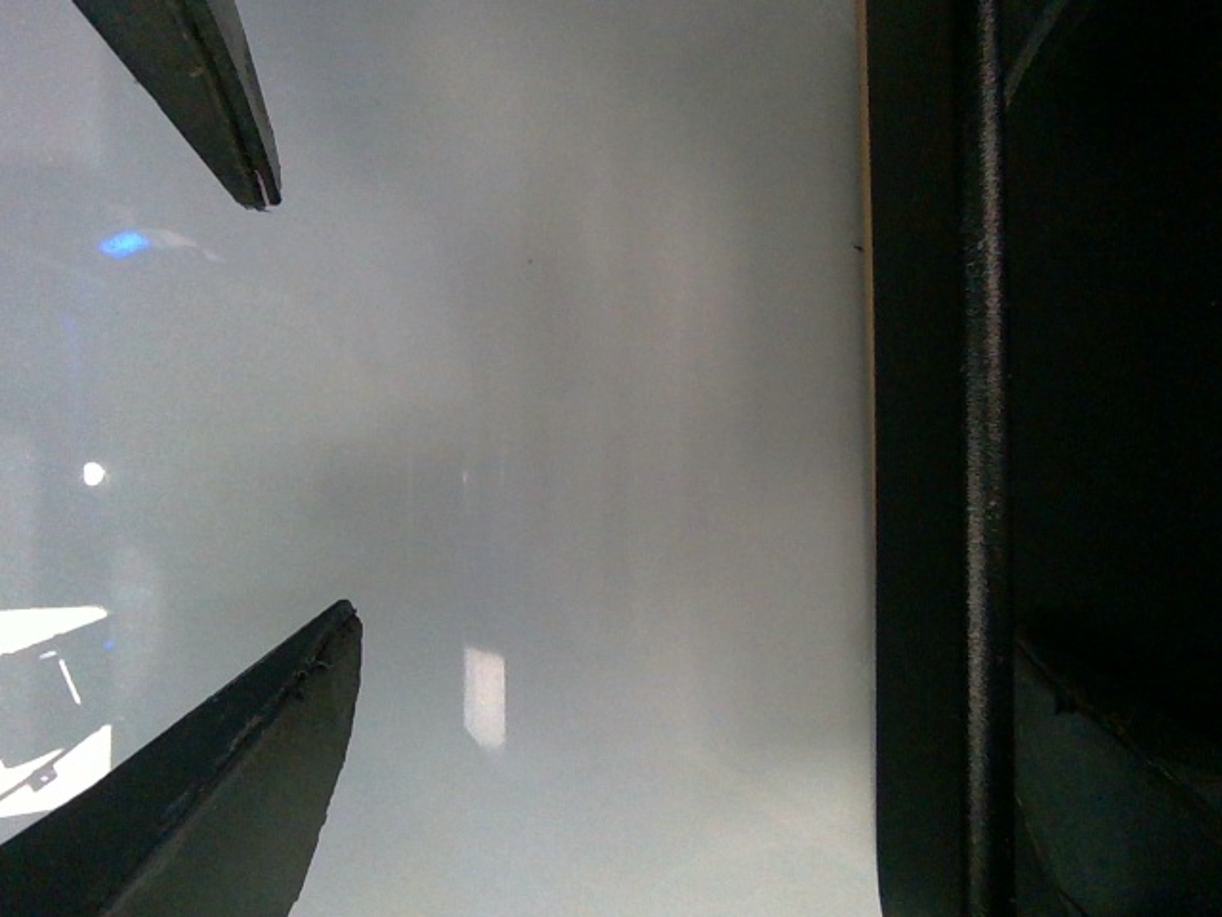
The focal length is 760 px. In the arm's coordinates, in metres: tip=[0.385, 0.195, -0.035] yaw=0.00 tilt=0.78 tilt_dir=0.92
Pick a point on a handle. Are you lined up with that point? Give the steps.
Handle: pixel (984, 480)
Going straight down, the gripper lands at: (403, 571)
Offset right in the image ~ 0.006 m
Offset up in the image ~ 0.019 m
Image right, in the arm's axes = (cos(yaw), sin(yaw)) = (cos(0.00), sin(0.00)) = (1.000, 0.000)
Image up, in the arm's axes = (-sin(yaw), cos(yaw)) = (0.000, 1.000)
Move = offset right * image right + offset up * image up = 0.006 * (1.000, 0.000) + 0.019 * (0.000, 1.000) = (0.006, 0.019) m
New position = tip + move = (0.385, 0.195) + (0.006, 0.019) = (0.391, 0.214) m
Distance to move = sqrt(0.006**2 + 0.019**2) = 0.01992 m
Lined up (within 0.02 m)? 0.01992 < 0.02, so yes
